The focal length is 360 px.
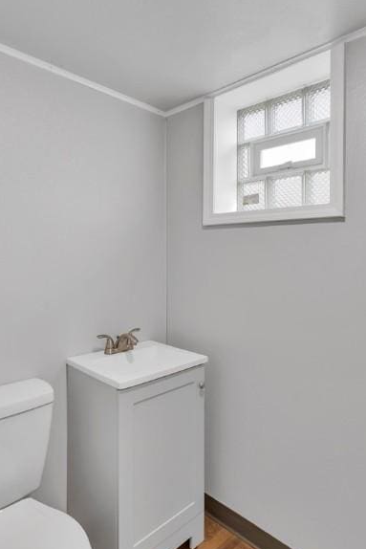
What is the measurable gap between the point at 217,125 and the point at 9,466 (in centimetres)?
178

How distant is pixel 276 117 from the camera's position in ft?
6.02

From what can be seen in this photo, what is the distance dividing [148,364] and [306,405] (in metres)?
0.70

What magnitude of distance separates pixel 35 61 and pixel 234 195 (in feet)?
3.74

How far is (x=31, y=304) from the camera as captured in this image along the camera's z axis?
1.62 meters

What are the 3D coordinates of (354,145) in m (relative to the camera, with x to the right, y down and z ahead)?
(0.66, -0.50, 1.35)

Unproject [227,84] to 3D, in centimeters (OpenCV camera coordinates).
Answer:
(23, -96, 177)

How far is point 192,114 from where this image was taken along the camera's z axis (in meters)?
1.99

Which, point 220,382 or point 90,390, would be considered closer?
point 90,390

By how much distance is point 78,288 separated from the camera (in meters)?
1.77

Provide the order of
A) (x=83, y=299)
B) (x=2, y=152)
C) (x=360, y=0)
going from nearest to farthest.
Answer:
1. (x=360, y=0)
2. (x=2, y=152)
3. (x=83, y=299)

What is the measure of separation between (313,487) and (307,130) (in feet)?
5.18

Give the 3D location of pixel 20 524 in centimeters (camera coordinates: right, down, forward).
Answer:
(-55, 85, 131)

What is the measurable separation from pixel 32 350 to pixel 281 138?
154 centimetres

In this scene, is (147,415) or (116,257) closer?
(147,415)

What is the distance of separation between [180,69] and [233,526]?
223 cm

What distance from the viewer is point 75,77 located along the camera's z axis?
67.5 inches

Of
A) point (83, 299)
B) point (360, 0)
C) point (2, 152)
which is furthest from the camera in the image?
point (83, 299)

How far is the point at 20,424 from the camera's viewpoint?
1422 mm

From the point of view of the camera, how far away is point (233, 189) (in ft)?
6.49

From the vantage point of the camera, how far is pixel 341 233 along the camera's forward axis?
140 cm

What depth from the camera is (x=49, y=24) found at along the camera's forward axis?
4.39 feet

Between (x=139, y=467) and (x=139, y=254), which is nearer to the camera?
(x=139, y=467)
